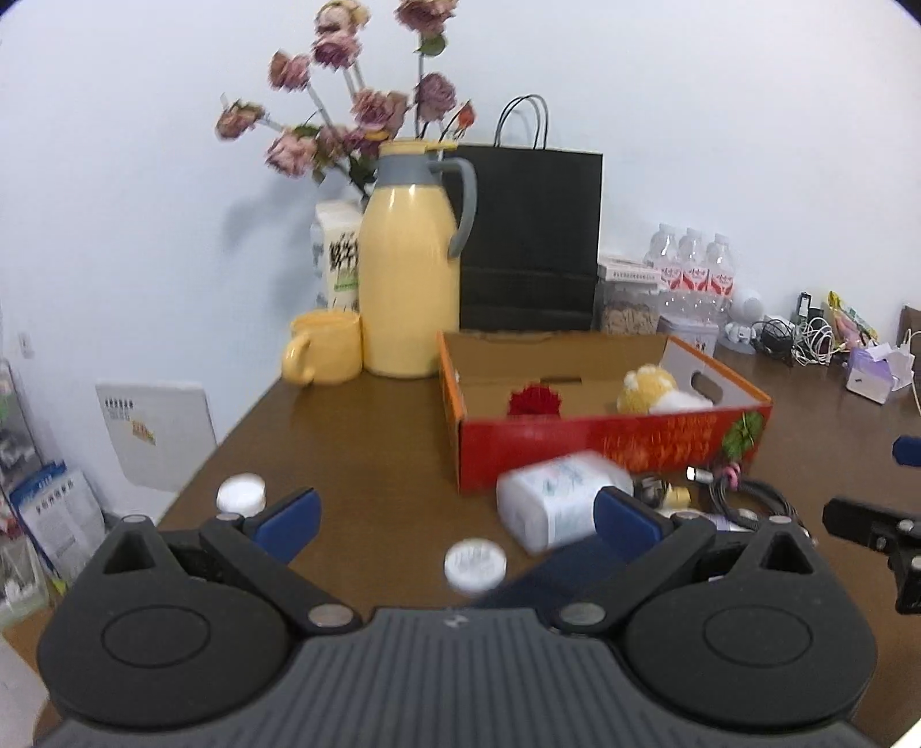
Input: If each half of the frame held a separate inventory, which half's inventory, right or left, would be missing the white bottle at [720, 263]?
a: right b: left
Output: b
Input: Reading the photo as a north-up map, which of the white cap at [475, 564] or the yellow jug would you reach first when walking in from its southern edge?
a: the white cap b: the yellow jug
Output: a
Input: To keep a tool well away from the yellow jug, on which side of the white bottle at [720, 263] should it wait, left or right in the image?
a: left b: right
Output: b
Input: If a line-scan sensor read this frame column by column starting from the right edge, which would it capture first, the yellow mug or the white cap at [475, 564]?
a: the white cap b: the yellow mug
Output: a
